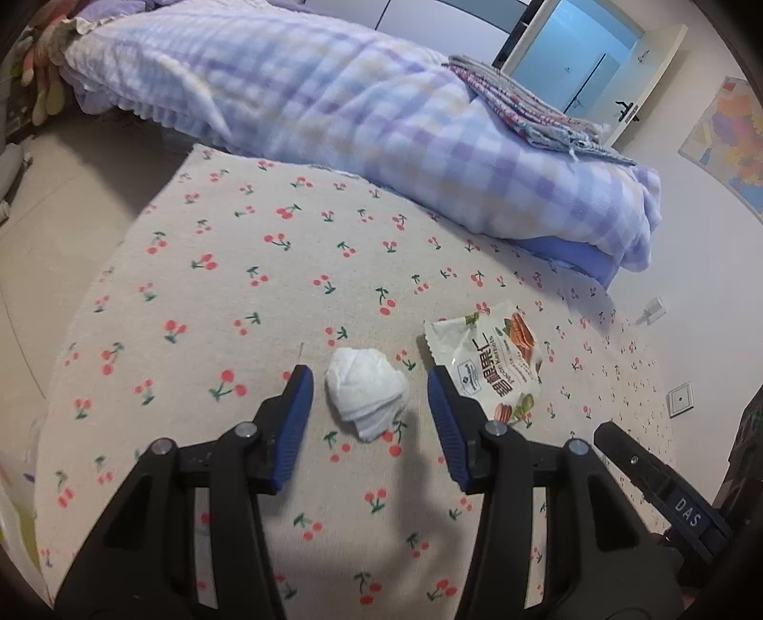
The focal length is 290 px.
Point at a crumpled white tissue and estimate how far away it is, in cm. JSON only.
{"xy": [366, 391], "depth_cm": 12.0}
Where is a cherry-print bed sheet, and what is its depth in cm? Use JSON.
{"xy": [229, 285], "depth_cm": 14.6}
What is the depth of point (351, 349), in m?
0.138
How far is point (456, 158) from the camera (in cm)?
21.1
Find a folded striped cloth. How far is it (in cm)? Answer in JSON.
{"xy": [524, 110], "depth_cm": 21.7}
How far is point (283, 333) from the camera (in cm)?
14.1
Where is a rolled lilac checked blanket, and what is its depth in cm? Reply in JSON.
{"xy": [362, 119], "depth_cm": 24.3}
